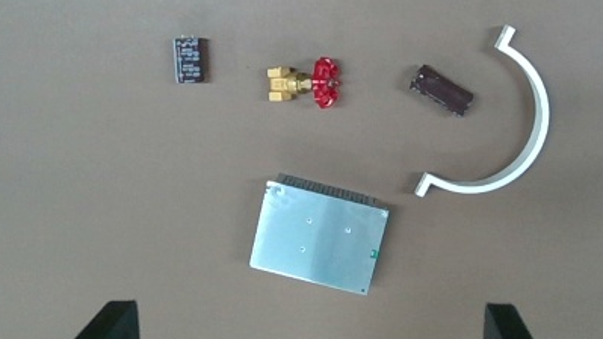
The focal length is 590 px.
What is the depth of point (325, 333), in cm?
67.3
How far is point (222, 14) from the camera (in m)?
0.62
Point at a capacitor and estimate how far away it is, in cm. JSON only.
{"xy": [443, 90], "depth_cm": 59.9}
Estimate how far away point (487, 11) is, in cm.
60.8
